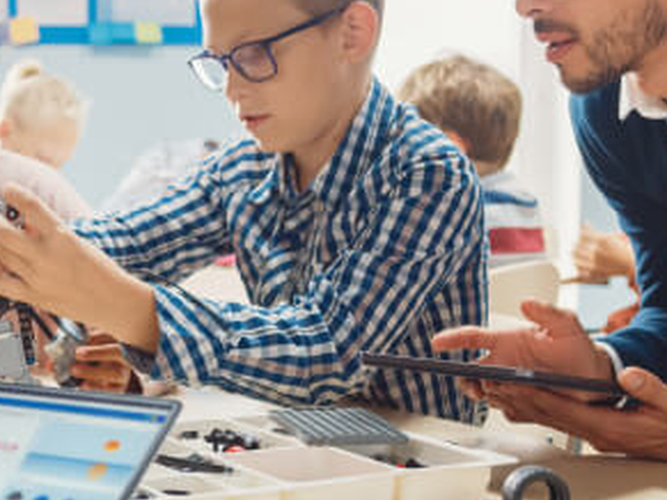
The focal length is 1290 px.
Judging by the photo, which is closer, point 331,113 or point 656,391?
point 656,391

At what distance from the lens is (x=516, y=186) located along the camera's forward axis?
124 inches

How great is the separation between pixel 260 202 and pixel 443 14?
111 inches

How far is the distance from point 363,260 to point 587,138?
434mm

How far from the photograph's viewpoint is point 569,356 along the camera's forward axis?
1464 mm

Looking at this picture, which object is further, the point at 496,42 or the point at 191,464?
the point at 496,42

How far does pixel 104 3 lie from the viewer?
4.20 meters

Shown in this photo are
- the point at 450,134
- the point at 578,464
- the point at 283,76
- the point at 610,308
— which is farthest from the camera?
the point at 610,308

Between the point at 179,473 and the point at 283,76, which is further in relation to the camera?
the point at 283,76

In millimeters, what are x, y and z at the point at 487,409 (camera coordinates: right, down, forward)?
(220, 231, 1926)

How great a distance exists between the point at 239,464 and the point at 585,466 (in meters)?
0.36

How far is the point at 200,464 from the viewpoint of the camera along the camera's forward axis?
1122mm

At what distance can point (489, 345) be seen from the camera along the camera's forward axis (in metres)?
1.44

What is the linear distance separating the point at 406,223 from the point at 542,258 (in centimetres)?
156

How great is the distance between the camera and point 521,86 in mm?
4464

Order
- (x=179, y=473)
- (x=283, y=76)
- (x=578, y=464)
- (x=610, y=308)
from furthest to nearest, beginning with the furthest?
(x=610, y=308)
(x=283, y=76)
(x=578, y=464)
(x=179, y=473)

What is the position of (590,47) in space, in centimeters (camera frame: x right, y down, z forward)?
(32, -26, 168)

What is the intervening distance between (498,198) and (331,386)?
1580 mm

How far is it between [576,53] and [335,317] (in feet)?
1.52

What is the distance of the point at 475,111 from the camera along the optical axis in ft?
10.1

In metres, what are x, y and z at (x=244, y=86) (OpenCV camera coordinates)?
(-0.12, -0.23, 1.76)

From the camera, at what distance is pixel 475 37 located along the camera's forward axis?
455 centimetres

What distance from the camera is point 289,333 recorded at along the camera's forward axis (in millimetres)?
1538
